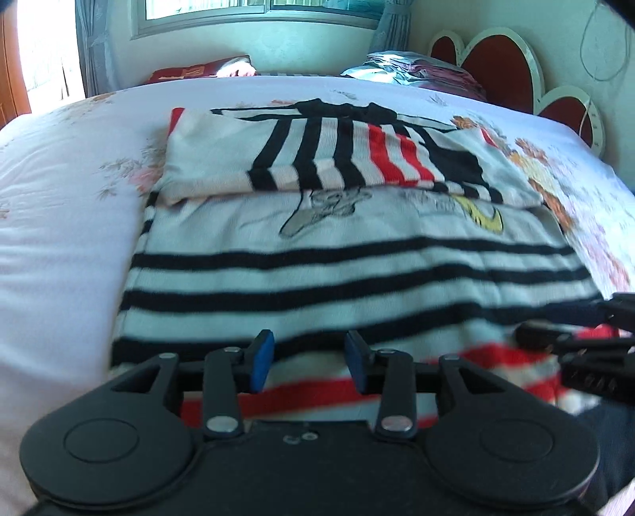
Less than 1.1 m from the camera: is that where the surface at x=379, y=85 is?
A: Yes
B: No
A

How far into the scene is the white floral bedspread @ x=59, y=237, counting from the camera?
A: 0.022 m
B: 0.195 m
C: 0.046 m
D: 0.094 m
B

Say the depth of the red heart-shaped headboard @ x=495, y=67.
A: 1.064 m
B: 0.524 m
A

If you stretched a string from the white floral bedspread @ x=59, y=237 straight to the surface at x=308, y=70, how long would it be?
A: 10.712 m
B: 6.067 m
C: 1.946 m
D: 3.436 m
C

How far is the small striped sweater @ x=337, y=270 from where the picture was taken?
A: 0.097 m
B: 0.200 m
B

